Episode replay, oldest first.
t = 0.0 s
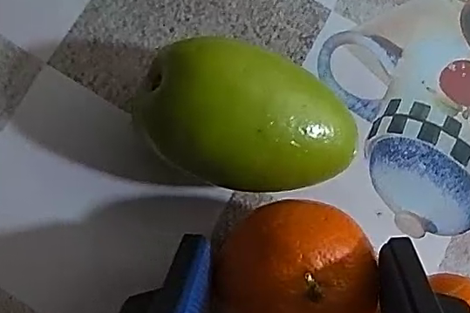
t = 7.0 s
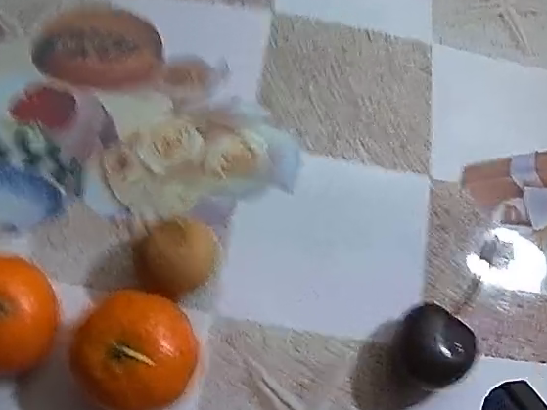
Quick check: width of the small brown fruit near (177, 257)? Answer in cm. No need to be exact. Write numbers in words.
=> three centimetres
